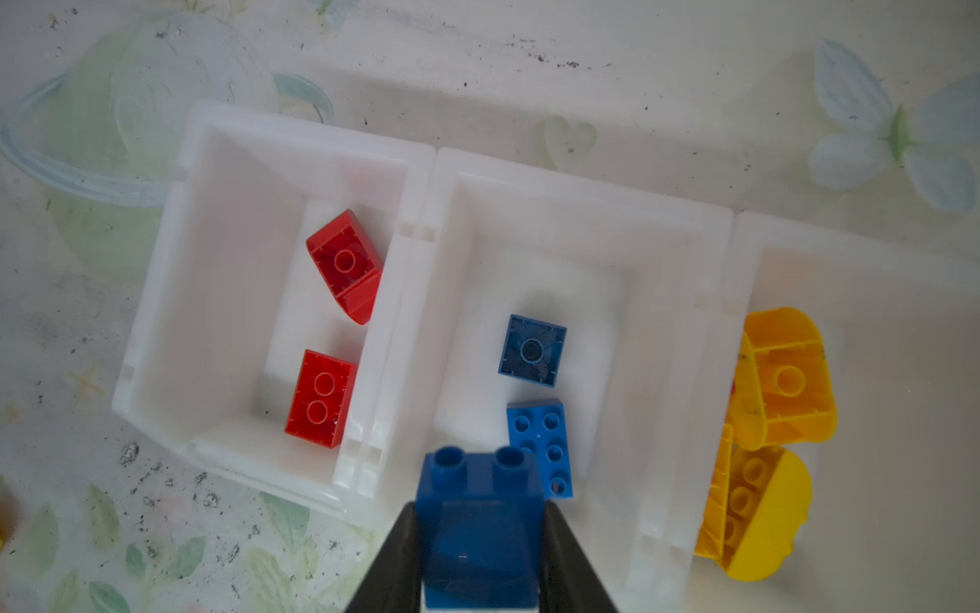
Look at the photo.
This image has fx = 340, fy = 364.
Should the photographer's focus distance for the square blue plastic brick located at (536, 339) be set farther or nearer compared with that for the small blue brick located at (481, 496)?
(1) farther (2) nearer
(1)
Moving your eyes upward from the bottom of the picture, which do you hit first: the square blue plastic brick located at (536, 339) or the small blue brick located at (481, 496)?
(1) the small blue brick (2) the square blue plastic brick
(1)
